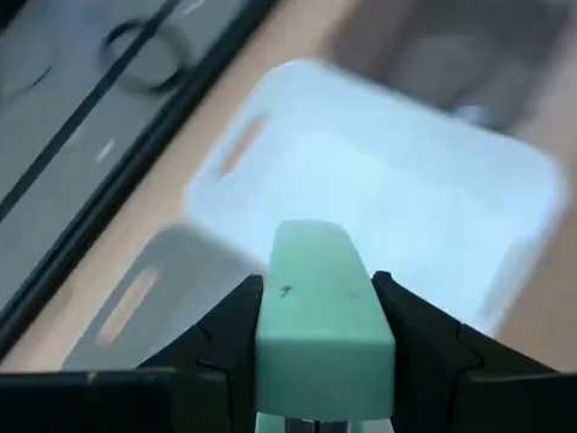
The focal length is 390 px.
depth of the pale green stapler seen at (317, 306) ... 8.4 centimeters
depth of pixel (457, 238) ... 28.7 centimeters
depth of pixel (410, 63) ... 34.6 centimeters
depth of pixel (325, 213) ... 31.3 centimeters
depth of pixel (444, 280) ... 28.0 centimeters
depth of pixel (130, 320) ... 26.7 centimeters
